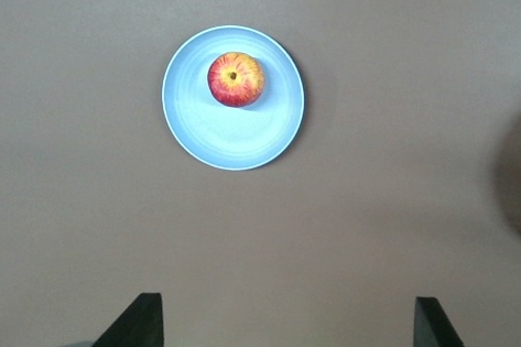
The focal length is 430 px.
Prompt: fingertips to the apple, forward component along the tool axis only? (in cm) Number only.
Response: 39.1

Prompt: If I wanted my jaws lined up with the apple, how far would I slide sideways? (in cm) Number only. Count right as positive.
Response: -9.2

